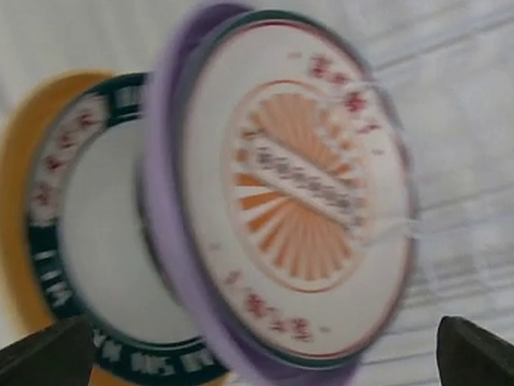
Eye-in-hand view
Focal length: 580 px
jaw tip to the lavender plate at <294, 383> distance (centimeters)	12.4
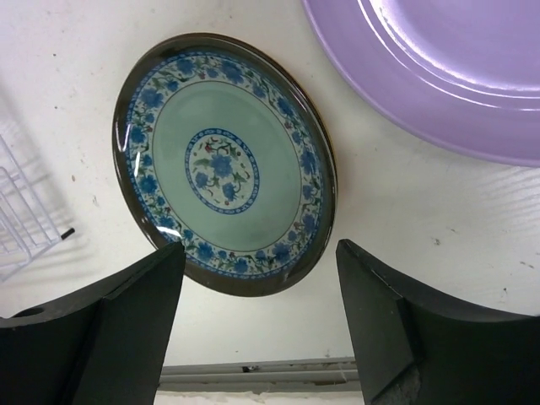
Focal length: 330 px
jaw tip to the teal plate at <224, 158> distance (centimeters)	6.9
